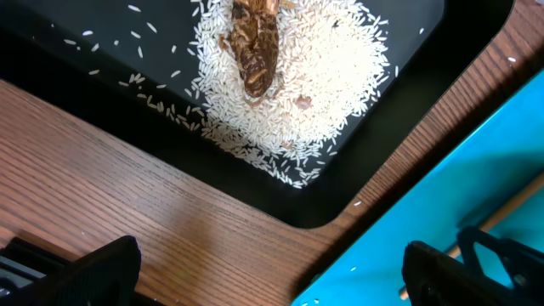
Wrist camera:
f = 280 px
Alignment to the black tray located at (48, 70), two components please: lateral and vertical. (Unit: centimeters) Roughly is fine. Reply in plain English. -> Move 14 centimetres to the left and 4 centimetres up.
How much does the wrist need to advance for the fingertips to be even with the black tray in centimeters? Roughly is fine. Reply in plain English. -> Something like 10 centimetres.
